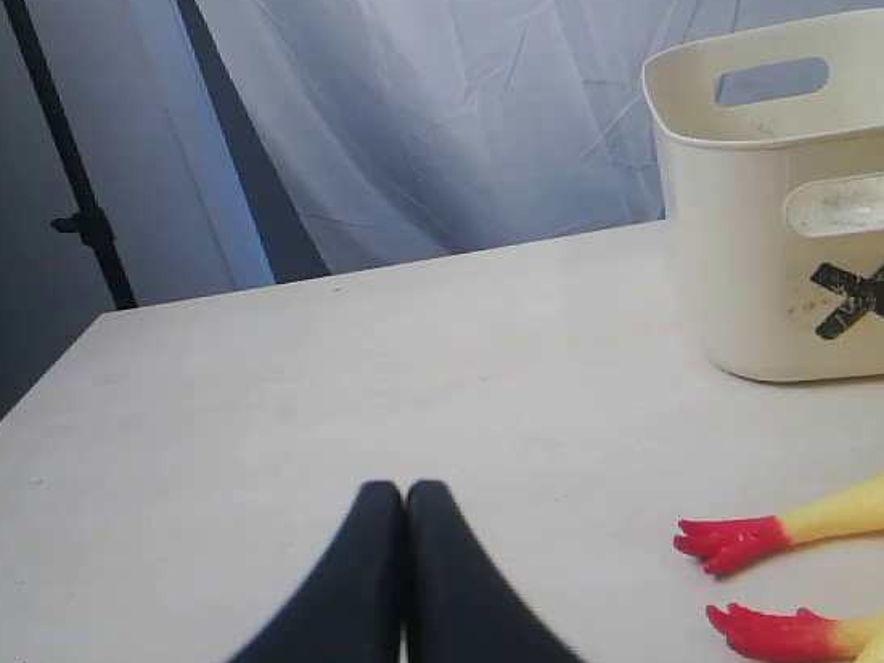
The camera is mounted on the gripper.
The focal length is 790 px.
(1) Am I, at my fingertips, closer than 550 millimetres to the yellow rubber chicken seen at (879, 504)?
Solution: yes
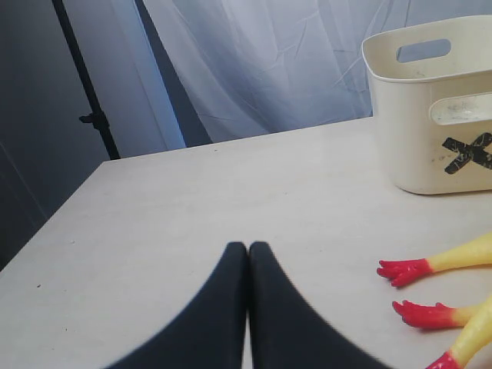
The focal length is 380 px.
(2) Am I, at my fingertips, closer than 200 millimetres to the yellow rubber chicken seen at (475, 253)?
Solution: no
